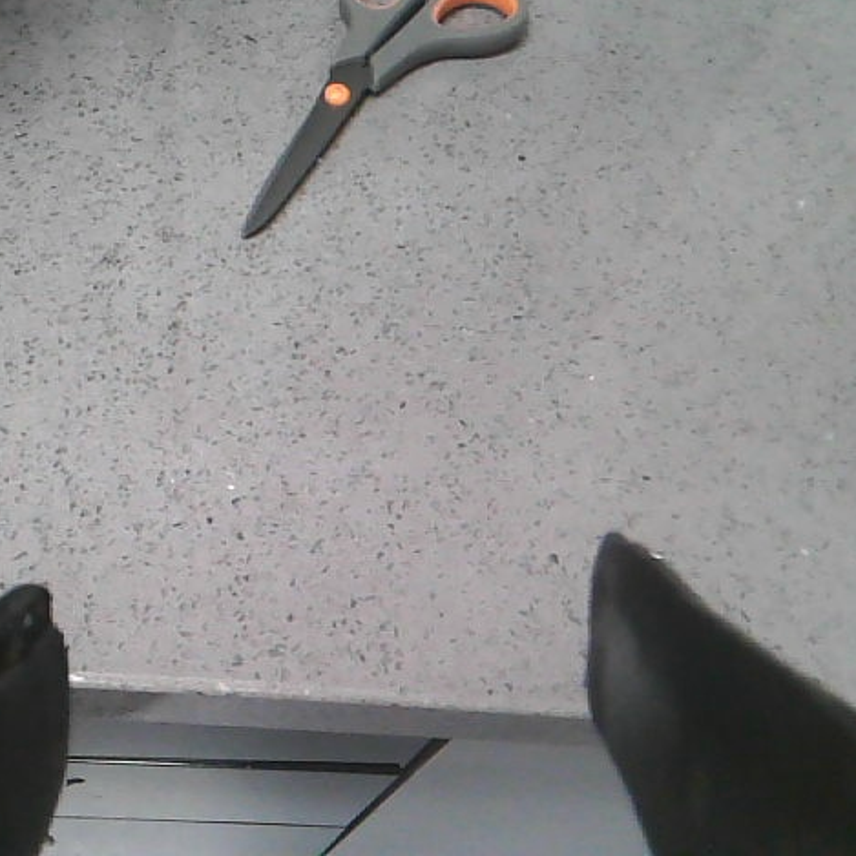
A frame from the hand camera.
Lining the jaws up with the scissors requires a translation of 0.027 m to the right and 0.079 m up.
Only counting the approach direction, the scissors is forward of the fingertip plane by 0.319 m.
